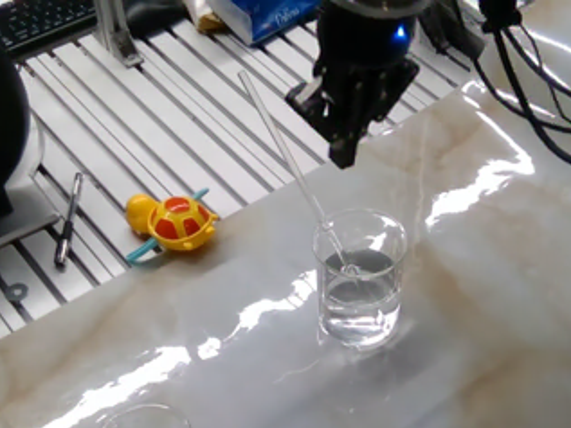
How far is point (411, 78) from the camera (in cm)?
70.6
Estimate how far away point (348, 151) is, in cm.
72.7
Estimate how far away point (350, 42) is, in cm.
61.5
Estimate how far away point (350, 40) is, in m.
0.613
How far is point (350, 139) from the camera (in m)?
0.716
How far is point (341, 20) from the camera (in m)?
0.607
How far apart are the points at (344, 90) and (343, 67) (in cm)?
2.4
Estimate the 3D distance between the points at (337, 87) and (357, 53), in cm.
4.2
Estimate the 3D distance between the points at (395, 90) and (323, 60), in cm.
8.7
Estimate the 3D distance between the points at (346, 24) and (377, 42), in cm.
2.6
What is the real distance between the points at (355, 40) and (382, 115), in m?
0.112
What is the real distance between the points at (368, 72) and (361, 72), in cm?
0.8
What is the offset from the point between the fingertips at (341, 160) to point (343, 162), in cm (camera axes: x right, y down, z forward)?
0.2, 0.4, -1.4
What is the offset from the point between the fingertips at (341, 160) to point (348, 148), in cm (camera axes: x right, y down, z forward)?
0.7, -0.6, -2.6
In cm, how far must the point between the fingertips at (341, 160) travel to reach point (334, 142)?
3.0
